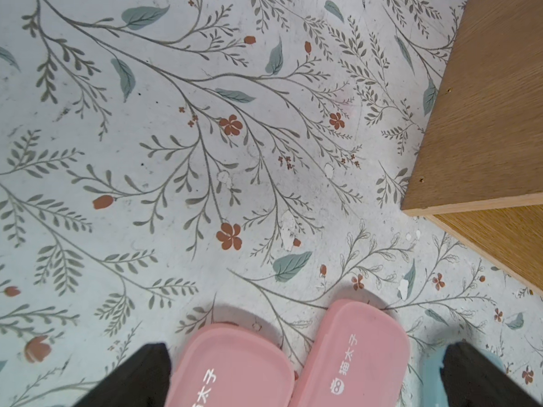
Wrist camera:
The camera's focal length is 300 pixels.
The range from the camera to the pink case at pixel column 346, row 396 is 21 cm.
Aiming the tool tip at the pink case at pixel column 346, row 396 without moving forward requires 2 cm right and 13 cm down.
